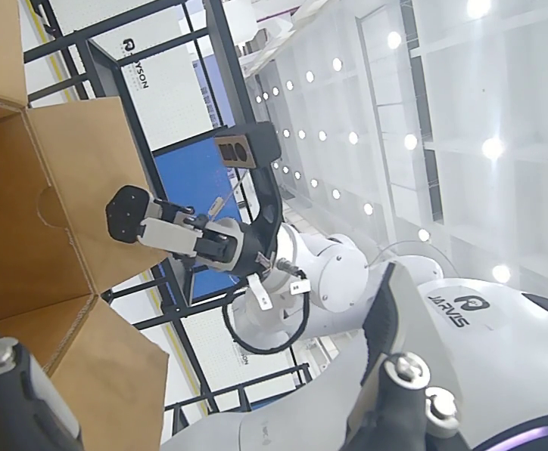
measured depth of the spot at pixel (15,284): 39cm
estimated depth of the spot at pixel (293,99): 747cm
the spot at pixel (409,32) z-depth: 555cm
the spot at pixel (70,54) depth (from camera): 270cm
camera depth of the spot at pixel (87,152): 42cm
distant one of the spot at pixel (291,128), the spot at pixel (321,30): the spot at pixel (291,128)
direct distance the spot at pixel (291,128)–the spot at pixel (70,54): 531cm
